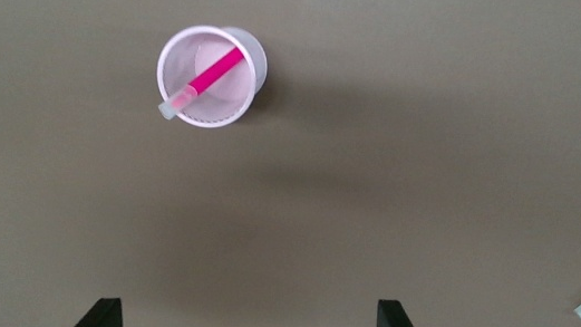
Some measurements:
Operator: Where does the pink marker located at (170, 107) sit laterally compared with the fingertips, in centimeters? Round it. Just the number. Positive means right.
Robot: -9
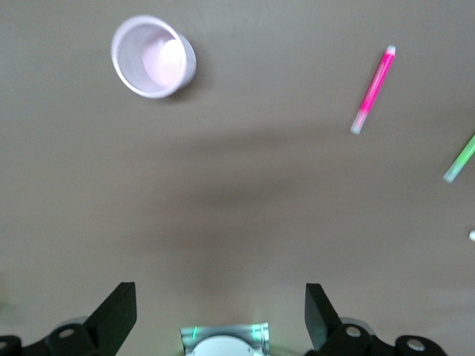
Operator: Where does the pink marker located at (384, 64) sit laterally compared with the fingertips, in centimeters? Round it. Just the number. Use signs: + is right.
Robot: +22
